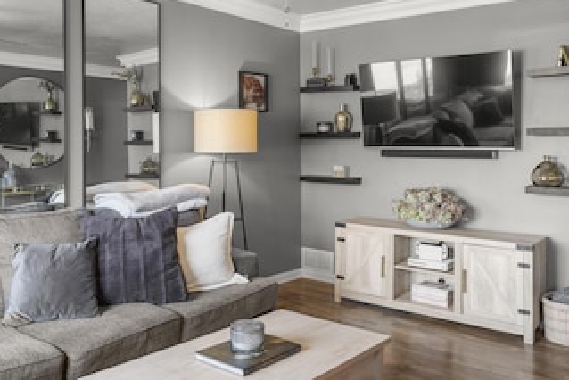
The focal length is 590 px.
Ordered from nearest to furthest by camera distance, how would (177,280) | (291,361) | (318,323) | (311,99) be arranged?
(291,361) < (318,323) < (177,280) < (311,99)

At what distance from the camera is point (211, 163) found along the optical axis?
463cm

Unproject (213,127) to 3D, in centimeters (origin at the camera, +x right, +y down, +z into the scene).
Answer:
(-49, -43, 408)

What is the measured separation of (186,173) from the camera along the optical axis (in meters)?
4.42

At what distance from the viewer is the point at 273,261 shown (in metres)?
5.29

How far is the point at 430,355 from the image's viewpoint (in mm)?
3609

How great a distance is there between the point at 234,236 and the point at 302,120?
1.38 metres

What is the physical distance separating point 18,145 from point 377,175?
9.48 ft

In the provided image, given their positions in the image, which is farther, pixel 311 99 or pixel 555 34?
pixel 311 99

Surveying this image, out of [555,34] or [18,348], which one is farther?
[555,34]

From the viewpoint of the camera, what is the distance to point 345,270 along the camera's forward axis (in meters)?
4.75

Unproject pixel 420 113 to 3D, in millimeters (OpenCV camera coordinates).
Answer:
(1069, -607, 4678)

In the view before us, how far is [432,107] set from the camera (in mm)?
4612

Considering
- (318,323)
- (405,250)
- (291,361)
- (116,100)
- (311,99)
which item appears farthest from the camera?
(311,99)

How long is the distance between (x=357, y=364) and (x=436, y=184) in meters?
2.70

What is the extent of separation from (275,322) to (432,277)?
229cm

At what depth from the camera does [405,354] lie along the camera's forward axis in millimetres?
3631

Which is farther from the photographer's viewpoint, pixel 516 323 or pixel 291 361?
pixel 516 323

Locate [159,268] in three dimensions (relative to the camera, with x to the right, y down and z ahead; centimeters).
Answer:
(-64, 40, 306)

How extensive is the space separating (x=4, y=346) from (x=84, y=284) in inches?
20.8

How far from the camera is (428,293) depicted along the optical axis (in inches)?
171

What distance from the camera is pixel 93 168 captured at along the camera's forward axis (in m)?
3.75

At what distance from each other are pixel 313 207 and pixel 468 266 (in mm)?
1770
